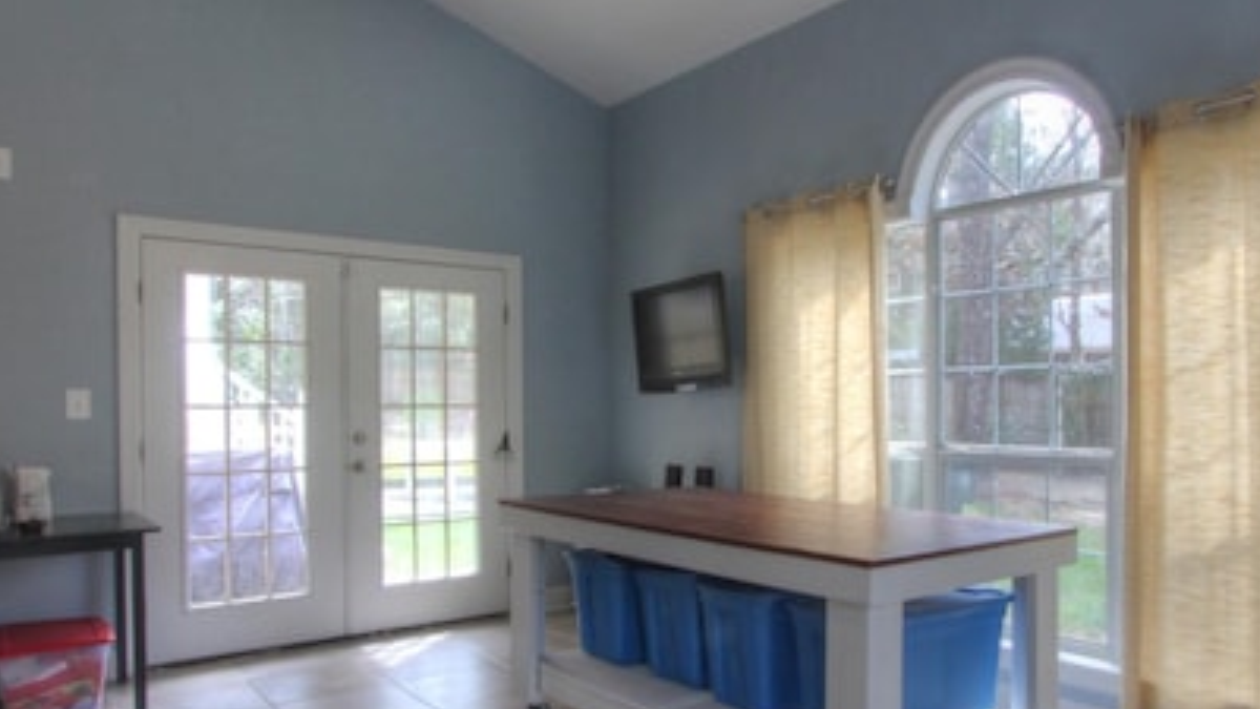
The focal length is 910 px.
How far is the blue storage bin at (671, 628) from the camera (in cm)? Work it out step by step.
Endpoints: (667, 568), (679, 684)
Physical size ≈ 37.5 cm
Size in pixels = √((679 − 667)² + (684 − 568)²) = 117 px
Depth = focal length × physical size ÷ size in pixels = 910 × 37.5 ÷ 117 = 291.7 cm
